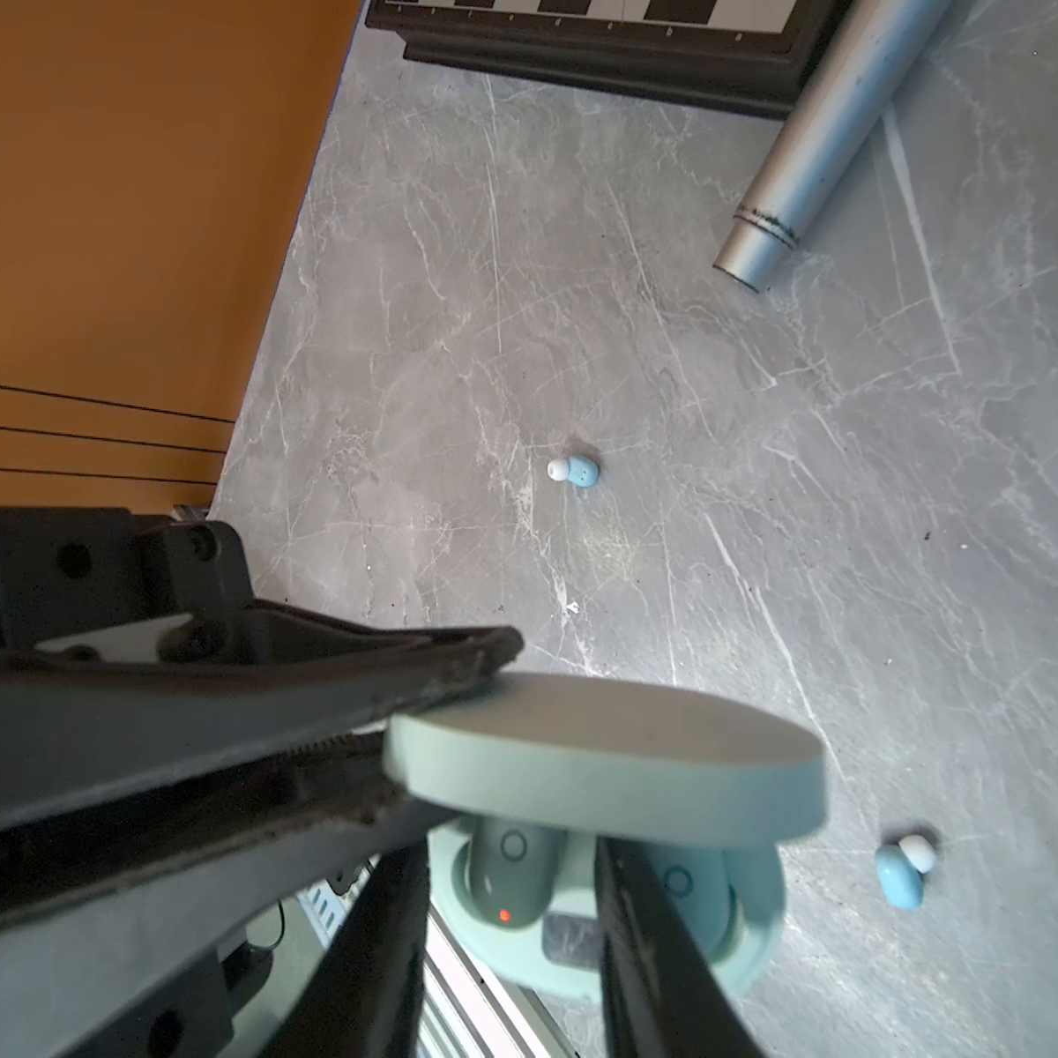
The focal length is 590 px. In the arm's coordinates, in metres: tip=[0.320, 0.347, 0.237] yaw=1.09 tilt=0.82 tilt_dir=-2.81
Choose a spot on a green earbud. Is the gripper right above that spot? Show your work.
Green earbud: pixel (507, 869)
Going straight down, the gripper lands at: (503, 849)
Gap right in the image ≈ 0.001 m
Gap up in the image ≈ -0.003 m
Image right, in the arm's axes = (cos(yaw), sin(yaw)) = (cos(1.09), sin(1.09)) = (0.462, 0.887)
Image up, in the arm's axes = (-sin(yaw), cos(yaw)) = (-0.887, 0.462)
Move = gap right × image right + gap up × image up = 0.001 × (0.462, 0.887) + (-0.003) × (-0.887, 0.462) = (0.003, 0.000) m
New position = tip + move = (0.320, 0.347) + (0.003, 0.000) = (0.323, 0.347) m
Distance to move = √(0.003² + 0.000²) = 0.003 m
Lined up (within 0.02 m)? 0.003 < 0.02, so yes
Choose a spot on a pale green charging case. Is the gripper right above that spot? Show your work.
Pale green charging case: pixel (735, 925)
Going straight down, the gripper lands at: (503, 849)
Gap right in the image ≈ 0.031 m
Gap up in the image ≈ -0.008 m
Image right, in the arm's axes = (cos(yaw), sin(yaw)) = (cos(1.09), sin(1.09)) = (0.462, 0.887)
Image up, in the arm's axes = (-sin(yaw), cos(yaw)) = (-0.887, 0.462)
Move = gap right × image right + gap up × image up = 0.031 × (0.462, 0.887) + (-0.008) × (-0.887, 0.462) = (0.021, 0.024) m
New position = tip + move = (0.320, 0.347) + (0.021, 0.024) = (0.341, 0.371) m
Distance to move = √(0.021² + 0.024²) = 0.032 m
Lined up (within 0.02 m)? 0.032 ≥ 0.02, so no
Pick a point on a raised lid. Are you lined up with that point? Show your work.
Raised lid: pixel (598, 759)
Going straight down, the gripper lands at: (503, 849)
Gap right in the image ≈ 0.026 m
Gap up in the image ≈ 0.023 m
Image right, in the arm's axes = (cos(yaw), sin(yaw)) = (cos(1.09), sin(1.09)) = (0.462, 0.887)
Image up, in the arm's axes = (-sin(yaw), cos(yaw)) = (-0.887, 0.462)
Move = gap right × image right + gap up × image up = 0.026 × (0.462, 0.887) + 0.023 × (-0.887, 0.462) = (-0.008, 0.034) m
New position = tip + move = (0.320, 0.347) + (-0.008, 0.034) = (0.312, 0.381) m
Distance to move = √((-0.008)² + 0.034²) = 0.035 m
Lined up (within 0.02 m)? 0.035 ≥ 0.02, so no
